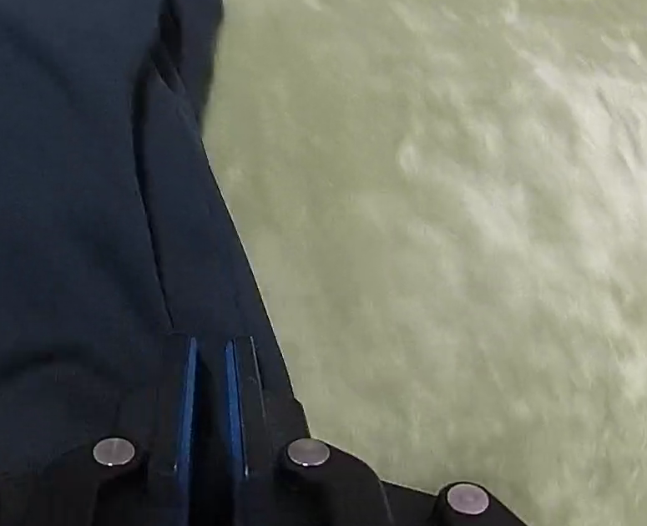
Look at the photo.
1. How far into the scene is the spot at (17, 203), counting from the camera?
0.116 metres
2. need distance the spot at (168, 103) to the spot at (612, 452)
0.195 metres
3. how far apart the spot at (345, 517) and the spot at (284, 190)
0.129 metres
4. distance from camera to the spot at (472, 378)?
0.154 metres
